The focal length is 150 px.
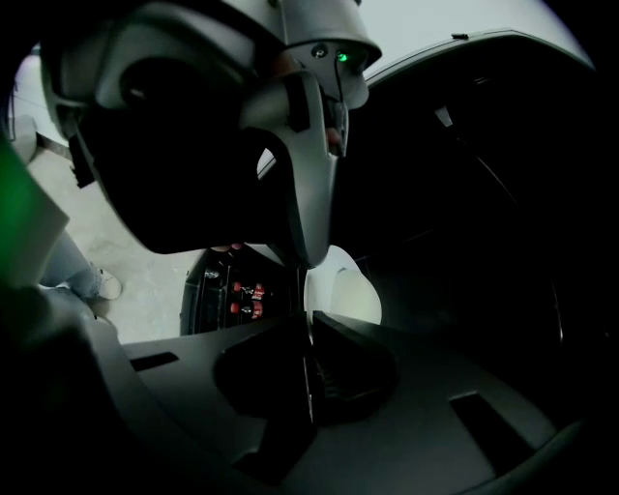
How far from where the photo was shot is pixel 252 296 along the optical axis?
0.444m

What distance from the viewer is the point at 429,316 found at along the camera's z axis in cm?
22.2

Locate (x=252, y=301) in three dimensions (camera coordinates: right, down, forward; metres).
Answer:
(-0.183, 0.186, 0.437)

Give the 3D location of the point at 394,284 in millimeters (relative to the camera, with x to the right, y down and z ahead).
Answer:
(183, 89, 285)

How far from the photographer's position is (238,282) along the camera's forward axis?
44.2 centimetres

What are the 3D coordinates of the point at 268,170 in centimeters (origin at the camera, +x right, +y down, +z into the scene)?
(-4.4, -7.8, 14.3)

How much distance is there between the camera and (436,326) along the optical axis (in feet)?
0.680

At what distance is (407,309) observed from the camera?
25.3 cm

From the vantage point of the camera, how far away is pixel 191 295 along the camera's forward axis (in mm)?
531

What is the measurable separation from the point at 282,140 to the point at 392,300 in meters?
0.335

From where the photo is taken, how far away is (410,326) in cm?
23.8

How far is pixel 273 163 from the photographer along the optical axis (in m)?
0.140

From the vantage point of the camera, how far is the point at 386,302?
0.932 feet
